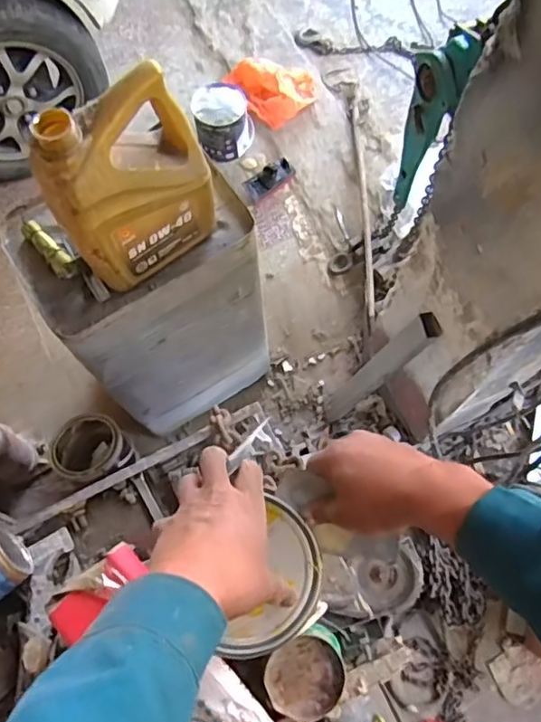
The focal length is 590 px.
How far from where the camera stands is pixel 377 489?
46.4 cm

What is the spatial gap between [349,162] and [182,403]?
880 mm

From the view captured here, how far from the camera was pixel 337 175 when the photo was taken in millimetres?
1706

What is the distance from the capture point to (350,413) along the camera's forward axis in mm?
1446

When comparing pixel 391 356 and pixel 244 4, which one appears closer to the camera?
pixel 391 356

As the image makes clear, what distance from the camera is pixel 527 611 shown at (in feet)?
1.270

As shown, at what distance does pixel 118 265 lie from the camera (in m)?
0.851

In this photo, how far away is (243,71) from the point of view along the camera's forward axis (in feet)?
5.882

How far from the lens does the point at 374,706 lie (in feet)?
4.095

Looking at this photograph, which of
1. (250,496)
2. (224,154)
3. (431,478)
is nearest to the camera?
(431,478)

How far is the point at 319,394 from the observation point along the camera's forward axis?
1494mm

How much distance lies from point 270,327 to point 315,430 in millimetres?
308

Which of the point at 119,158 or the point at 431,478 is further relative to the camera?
the point at 119,158

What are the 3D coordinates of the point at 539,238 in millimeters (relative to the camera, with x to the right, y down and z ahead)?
(305, -139, 662)

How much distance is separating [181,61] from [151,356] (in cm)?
126.7

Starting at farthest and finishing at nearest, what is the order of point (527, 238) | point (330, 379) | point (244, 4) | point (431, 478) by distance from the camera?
1. point (244, 4)
2. point (330, 379)
3. point (527, 238)
4. point (431, 478)

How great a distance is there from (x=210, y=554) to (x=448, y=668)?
1.078 metres

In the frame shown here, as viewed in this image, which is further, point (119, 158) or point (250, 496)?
point (119, 158)

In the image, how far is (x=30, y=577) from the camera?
0.676 m

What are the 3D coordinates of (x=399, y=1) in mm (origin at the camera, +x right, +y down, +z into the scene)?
(433, -1206, 1980)

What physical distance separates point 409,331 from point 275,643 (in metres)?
0.620

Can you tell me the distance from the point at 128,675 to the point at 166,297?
0.670 meters

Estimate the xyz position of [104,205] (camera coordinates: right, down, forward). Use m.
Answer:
(-0.208, -0.195, 0.753)
